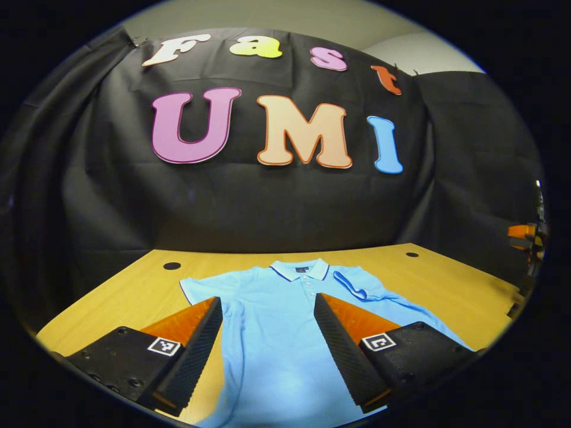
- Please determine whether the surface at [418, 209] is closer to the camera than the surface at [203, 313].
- No.
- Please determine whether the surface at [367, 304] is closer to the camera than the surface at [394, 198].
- Yes.
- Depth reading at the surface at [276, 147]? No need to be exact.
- About 588 mm from the camera.
